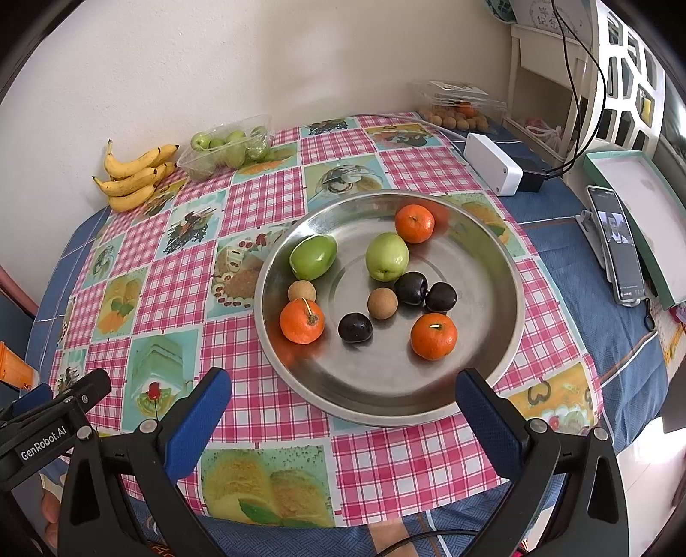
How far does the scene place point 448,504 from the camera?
5.28 inches

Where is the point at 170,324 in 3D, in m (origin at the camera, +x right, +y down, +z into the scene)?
(-0.197, 0.035, 0.255)

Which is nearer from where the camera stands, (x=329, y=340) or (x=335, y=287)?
(x=329, y=340)

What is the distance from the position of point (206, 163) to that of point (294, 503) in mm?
499

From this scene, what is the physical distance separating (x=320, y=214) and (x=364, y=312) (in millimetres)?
113

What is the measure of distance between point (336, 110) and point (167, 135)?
1.290ft

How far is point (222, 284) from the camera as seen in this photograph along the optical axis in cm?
27.5

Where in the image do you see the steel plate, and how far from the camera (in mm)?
[492, 256], 219 mm

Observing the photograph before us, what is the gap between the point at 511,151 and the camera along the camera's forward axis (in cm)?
36.2

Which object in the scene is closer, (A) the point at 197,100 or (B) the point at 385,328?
(B) the point at 385,328

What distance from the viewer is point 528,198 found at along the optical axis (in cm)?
29.0

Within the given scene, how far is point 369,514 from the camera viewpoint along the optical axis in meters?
0.138

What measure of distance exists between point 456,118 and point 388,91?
157 millimetres

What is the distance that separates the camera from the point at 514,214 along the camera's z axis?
27.7 centimetres

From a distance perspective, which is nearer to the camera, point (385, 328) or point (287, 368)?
point (287, 368)

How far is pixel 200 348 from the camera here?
0.774 feet

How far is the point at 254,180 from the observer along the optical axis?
379mm

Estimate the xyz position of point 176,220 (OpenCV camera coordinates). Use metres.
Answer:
(-0.276, -0.123, 0.364)
